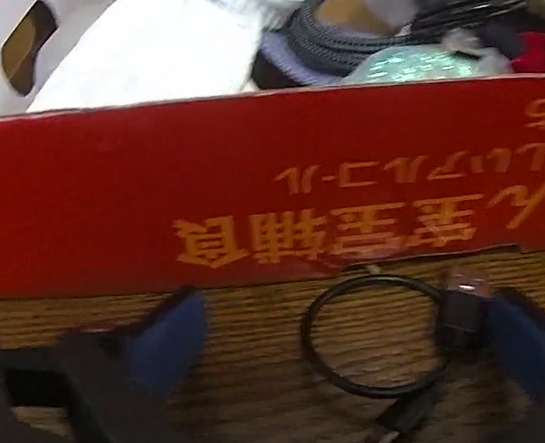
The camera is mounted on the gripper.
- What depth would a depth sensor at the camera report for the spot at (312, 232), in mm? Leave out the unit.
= 158
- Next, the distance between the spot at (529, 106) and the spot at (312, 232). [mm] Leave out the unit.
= 66
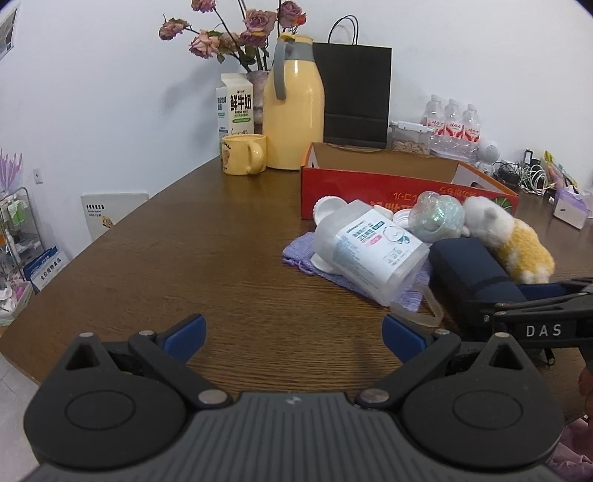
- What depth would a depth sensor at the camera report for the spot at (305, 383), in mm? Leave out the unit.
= 158
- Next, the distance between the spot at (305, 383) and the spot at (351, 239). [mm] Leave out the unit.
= 114
